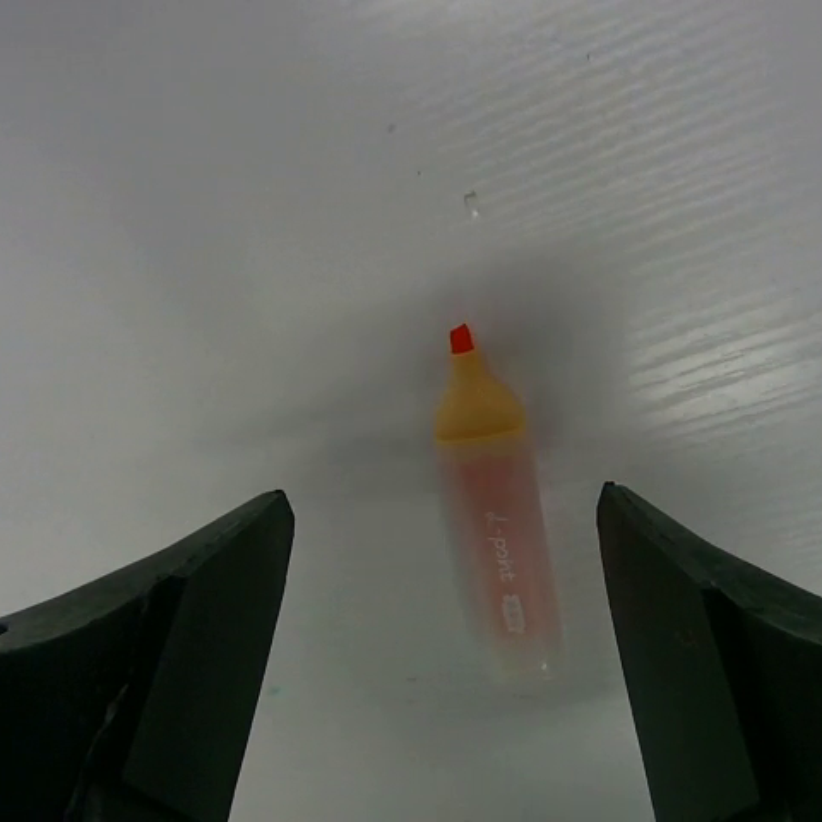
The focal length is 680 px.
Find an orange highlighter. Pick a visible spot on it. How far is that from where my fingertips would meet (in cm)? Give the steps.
Where the fingertips would meet: pixel (443, 503), depth: about 14.9 cm
Orange highlighter: pixel (485, 449), depth: about 16.8 cm
Forward = object depth - fingertip depth = 16.8 - 14.9 = 1.9 cm
Right of the fingertips: about 1.0 cm
Down from the fingertips: about -1.1 cm
Distance = sqrt(forward^2 + right^2 + down^2) = sqrt(1.9^2 + 1.0^2 + (-1.1)^2) = 2.4 cm
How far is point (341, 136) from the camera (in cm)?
15.0
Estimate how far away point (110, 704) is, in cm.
7.4
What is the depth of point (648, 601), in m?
0.11
